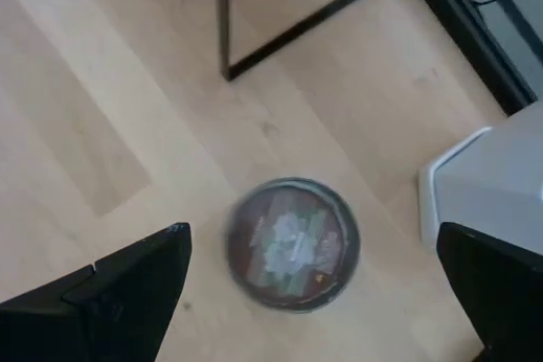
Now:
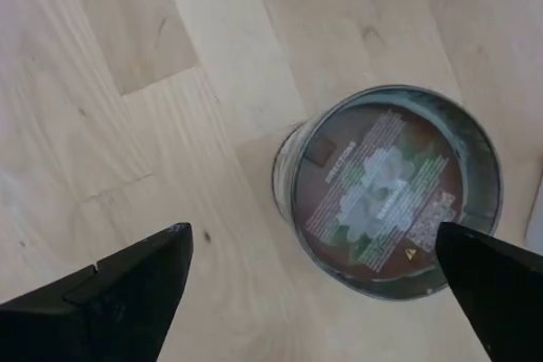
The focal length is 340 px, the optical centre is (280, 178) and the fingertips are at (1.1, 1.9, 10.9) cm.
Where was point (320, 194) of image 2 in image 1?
[249, 256]
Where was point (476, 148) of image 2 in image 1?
[338, 200]
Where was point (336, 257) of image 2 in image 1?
[272, 294]
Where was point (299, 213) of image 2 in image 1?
[239, 273]
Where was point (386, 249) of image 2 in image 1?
[302, 279]
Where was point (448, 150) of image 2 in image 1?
[324, 204]
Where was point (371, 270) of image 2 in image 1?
[297, 296]
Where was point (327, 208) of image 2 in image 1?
[257, 263]
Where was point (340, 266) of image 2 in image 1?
[276, 299]
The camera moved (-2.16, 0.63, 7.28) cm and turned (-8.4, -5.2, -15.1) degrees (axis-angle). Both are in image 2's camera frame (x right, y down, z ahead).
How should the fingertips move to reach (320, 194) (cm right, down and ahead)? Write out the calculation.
In image 1: (249, 256)
Lens distortion: small
Without the rotation = (249, 256) rotated by (8.4, 5.2, 15.1) degrees = (268, 199)
Shift in x = 268 - 320 = -52 px
Pixels from centre = 268 - 280 = -12 px
Depth = (focal length * move right - pixels from centre * move ahead) / shift = (340 * (-2.16) - (-12) * 7.28) / (-52) = (-734.4 - (-87.36)) / (-52) = -647.04 / (-52) = 12.4 cm
Right of the camera = (x - centre x) * depth / focal length = (320 - 280) * 12.4 / 340 = 1.5 cm
Down from the camera = (y - centre y) * depth / focal length = (194 - 178) * 12.4 / 340 = 0.6 cm
Offset = (right, down, depth) - fingertips = (1.5, 0.6, 12.4) - (1.1, 1.9, 10.9) = (0.4, -1.3, 1.5) cm
Is that point where the fingertips would close? no
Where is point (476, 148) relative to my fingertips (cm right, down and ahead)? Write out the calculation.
In image 1: (338, 200)
Lens distortion: small
Without the rotation = (338, 200) rotated by (8.4, 5.2, 15.1) degrees = (369, 169)
Shift in x = 369 - 476 = -107 px
Pixels from centre = 369 - 280 = 89 px
Depth = (focal length * move right - pixels from centre * move ahead) / shift = (340 * (-2.16) - 89 * 7.28) / (-107) = (-734.4 - 647.92) / (-107) = -1382.32 / (-107) = 12.9 cm
Right of the camera = (x - centre x) * depth / focal length = (476 - 280) * 12.9 / 340 = 7.4 cm
Down from the camera = (y - centre y) * depth / focal length = (148 - 178) * 12.9 / 340 = -1.1 cm
Offset = (right, down, depth) - fingertips = (7.4, -1.1, 12.9) - (1.1, 1.9, 10.9) = (6.3, -3.0, 2.0) cm
Is that point where the fingertips would close? no
